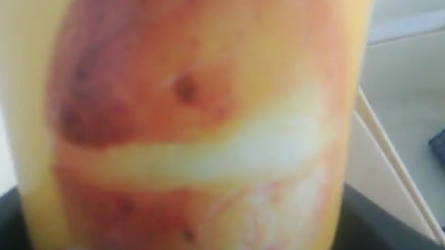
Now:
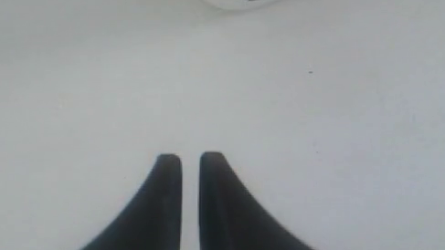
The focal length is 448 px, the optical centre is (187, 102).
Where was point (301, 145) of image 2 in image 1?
out of view
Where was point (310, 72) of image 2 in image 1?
out of view
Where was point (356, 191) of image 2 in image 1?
out of view
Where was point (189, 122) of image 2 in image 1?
out of view
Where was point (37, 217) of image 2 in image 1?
out of view
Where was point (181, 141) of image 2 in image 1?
out of view
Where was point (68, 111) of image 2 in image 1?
out of view
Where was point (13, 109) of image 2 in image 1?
out of view
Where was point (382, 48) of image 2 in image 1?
out of view
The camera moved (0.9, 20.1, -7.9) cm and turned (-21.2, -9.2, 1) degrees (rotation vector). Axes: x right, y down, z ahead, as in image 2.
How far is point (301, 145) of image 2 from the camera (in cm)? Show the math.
Match in image 1: out of view, so can't triangulate
Depth: about 36.7 cm
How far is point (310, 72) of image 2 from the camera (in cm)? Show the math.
Match in image 1: out of view, so can't triangulate
Depth: about 37.9 cm
